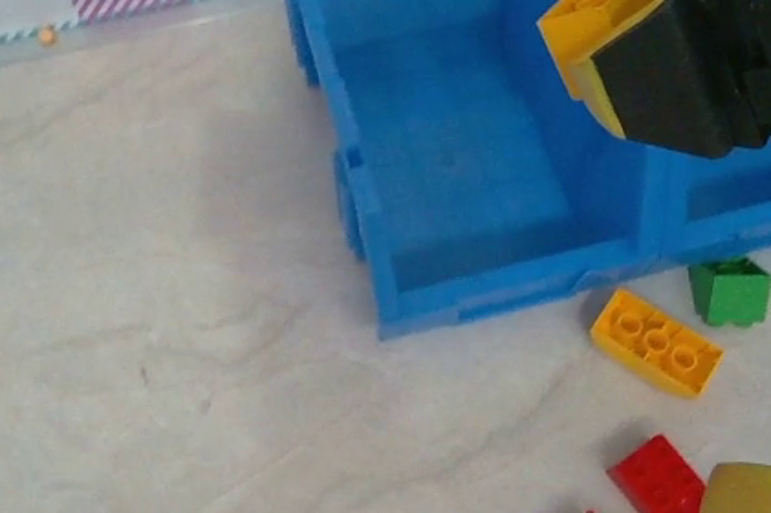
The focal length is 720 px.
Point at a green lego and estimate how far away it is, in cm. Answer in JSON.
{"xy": [731, 290], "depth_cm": 39.5}
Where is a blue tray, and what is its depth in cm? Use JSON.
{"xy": [491, 202], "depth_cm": 45.2}
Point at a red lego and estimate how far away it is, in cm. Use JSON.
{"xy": [662, 486], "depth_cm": 36.0}
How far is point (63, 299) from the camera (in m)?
0.444
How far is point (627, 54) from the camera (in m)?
0.247
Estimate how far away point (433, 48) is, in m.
0.505
